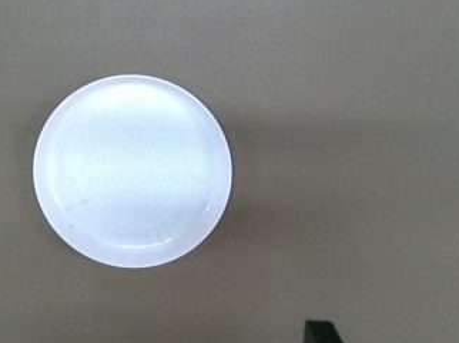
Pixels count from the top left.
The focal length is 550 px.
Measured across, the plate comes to 183 millimetres.
